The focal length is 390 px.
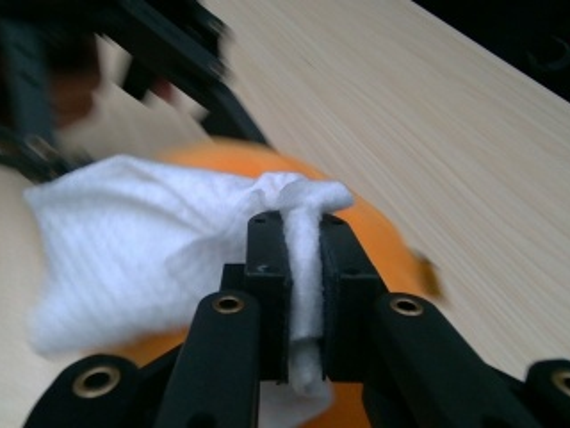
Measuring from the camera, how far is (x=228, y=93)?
16.2 cm

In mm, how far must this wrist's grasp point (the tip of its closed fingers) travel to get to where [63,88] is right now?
128

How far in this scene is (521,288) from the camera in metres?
0.263

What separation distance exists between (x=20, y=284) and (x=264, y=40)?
1.083 ft

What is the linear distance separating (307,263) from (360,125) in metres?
0.278

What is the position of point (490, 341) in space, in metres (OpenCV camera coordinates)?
(0.119, 0.074, 0.233)

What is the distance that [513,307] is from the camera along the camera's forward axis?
252mm

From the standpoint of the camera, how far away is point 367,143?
0.329m

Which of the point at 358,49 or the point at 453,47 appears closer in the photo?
the point at 358,49

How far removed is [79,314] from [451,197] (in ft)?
0.936

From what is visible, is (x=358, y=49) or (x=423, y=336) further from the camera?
(x=358, y=49)

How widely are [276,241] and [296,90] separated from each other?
301 mm

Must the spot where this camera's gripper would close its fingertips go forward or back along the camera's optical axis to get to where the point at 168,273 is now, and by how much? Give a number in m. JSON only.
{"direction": "back", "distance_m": 0.027}

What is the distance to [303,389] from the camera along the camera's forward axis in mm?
81

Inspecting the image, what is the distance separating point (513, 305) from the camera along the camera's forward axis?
0.828 feet

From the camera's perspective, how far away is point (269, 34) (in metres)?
0.417

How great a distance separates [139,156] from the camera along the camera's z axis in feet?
0.877

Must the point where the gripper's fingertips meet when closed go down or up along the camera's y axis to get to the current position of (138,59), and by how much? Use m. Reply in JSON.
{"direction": "up", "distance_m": 0.078}

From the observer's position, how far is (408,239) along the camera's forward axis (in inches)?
10.60

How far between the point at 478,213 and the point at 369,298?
261 millimetres

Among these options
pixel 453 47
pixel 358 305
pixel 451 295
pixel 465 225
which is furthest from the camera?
pixel 453 47

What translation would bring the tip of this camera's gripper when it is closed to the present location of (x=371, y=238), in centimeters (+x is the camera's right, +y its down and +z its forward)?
(2.6, -0.1, 0.7)

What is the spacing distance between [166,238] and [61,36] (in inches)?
3.97

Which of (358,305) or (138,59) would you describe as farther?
(138,59)

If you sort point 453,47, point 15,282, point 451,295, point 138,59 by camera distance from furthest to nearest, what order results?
point 453,47 → point 451,295 → point 15,282 → point 138,59

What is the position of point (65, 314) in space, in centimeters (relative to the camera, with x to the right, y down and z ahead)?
(-5.0, 2.3, 8.4)

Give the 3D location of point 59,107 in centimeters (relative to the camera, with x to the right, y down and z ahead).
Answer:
(-10.5, -4.9, 17.1)
